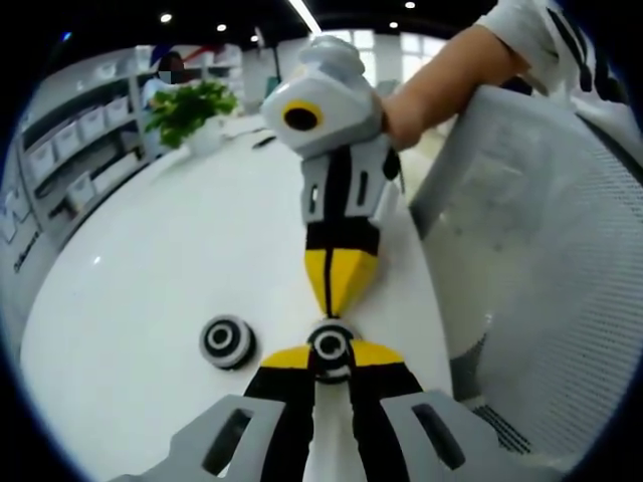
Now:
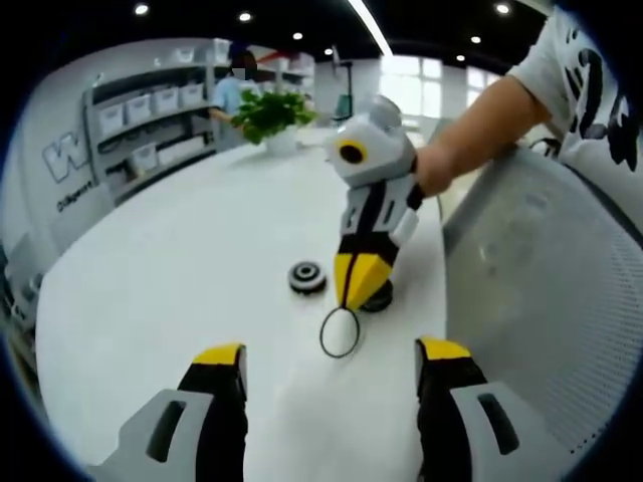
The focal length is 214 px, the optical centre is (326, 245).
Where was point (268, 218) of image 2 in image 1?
[182, 242]
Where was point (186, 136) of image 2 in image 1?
[118, 155]
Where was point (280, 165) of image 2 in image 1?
[203, 165]
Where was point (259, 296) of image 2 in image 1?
[179, 375]
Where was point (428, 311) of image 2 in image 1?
[422, 354]
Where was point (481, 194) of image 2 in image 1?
[459, 155]
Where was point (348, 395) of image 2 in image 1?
out of view
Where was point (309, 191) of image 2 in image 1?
[231, 191]
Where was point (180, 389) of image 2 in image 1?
on the gripper
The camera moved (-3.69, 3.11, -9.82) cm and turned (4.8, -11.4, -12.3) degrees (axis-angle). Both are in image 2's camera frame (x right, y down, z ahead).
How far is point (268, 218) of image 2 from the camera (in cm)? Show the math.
Same point in image 1: (182, 242)
Lens distortion: too large to triangulate
Estimated depth ≈ 38.0 cm
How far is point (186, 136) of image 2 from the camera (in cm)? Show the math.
Same point in image 1: (118, 155)
Lens distortion: too large to triangulate
Estimated depth ≈ 206.7 cm
